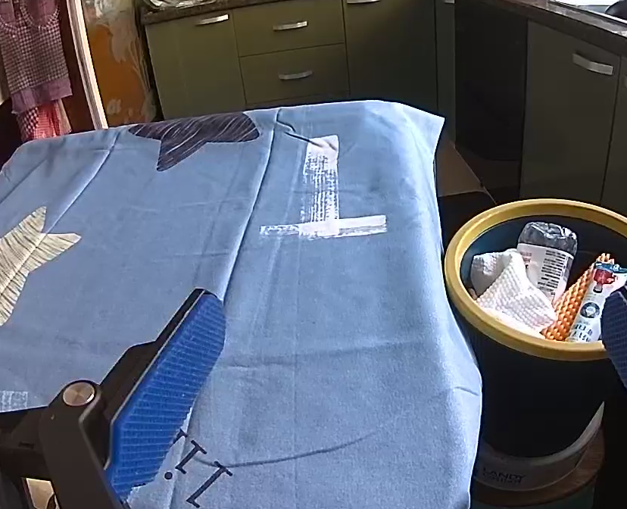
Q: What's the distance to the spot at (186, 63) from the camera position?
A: about 1878 mm
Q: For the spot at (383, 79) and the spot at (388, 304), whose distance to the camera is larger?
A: the spot at (383, 79)
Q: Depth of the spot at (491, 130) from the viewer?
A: about 1431 mm
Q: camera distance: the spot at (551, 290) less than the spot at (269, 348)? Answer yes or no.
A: no
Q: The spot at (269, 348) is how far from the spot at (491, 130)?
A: about 1349 mm
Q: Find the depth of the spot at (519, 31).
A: about 1040 mm
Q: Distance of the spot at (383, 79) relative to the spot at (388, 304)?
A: about 1804 mm
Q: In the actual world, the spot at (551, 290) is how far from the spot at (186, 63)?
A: about 1878 mm
